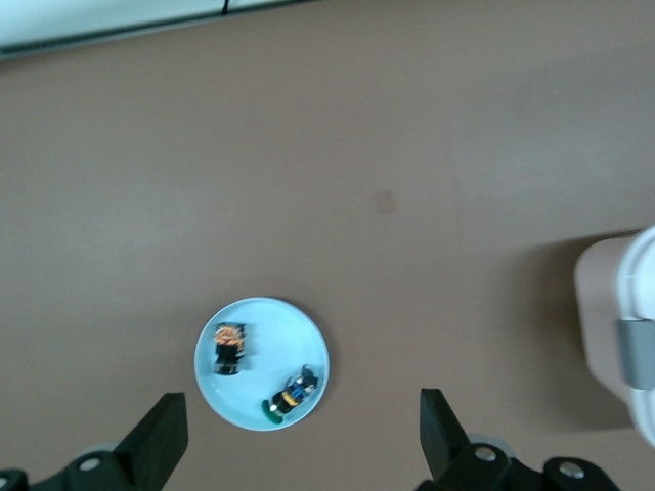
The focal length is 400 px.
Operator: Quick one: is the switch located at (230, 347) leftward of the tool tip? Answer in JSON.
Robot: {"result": true}
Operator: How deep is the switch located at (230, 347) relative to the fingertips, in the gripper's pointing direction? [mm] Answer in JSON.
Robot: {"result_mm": 360}
